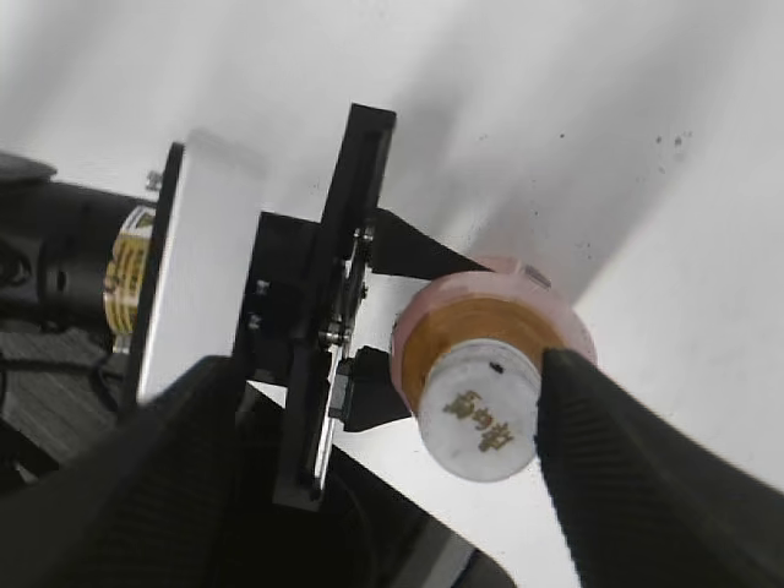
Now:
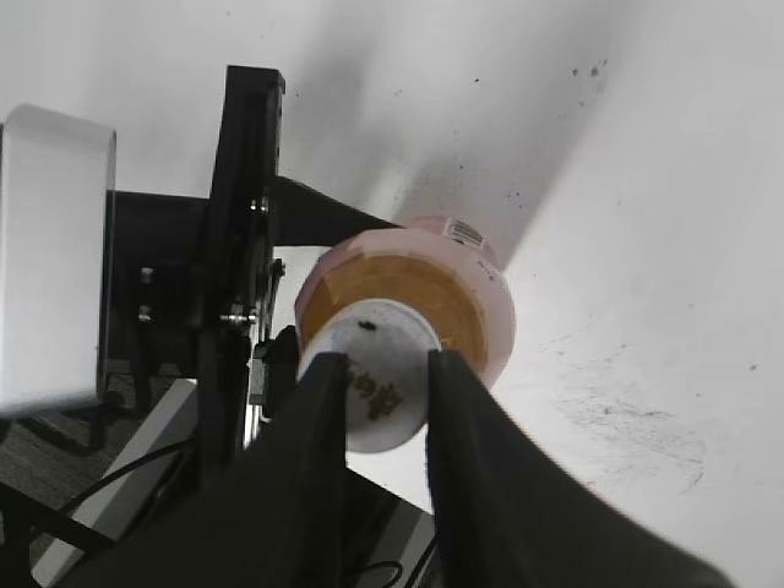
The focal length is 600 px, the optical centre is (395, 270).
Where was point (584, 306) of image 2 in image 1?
[642, 363]
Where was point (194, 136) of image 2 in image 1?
[286, 157]
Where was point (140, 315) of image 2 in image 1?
[250, 324]
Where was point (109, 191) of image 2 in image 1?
[261, 213]
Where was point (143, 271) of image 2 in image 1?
[259, 283]
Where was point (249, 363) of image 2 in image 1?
[330, 377]
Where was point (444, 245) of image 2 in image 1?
[540, 294]
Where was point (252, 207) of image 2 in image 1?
[355, 235]
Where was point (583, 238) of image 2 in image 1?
[649, 296]
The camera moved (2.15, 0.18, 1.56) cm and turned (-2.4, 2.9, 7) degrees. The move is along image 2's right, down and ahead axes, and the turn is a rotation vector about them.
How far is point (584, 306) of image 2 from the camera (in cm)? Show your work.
Same point in image 1: (642, 363)
Lens distortion: small
Without the rotation = (642, 363) rotated by (2.4, -2.9, -7) degrees = (614, 308)
Disparity in x = 614 − 584 = 30 px
Pixels from centre = 614 − 395 = 219 px
Depth = (focal length × move right − pixels from centre × move ahead) / disparity = (600 × 2.15 − 219 × 1.56) / 30 = (1290 − 341.64) / 30 = 948.36 / 30 = 31.6 cm
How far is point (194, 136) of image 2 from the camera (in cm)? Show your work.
Same point in image 1: (286, 157)
Lens distortion: small
Without the rotation = (286, 157) rotated by (2.4, -2.9, -7) degrees = (238, 146)
Disparity in x = 238 − 194 = 44 px
Pixels from centre = 238 − 395 = -157 px
Depth = (focal length × move right − pixels from centre × move ahead) / disparity = (600 × 2.15 − (-157) × 1.56) / 44 = (1290 − (-244.92)) / 44 = 1534.92 / 44 = 34.9 cm
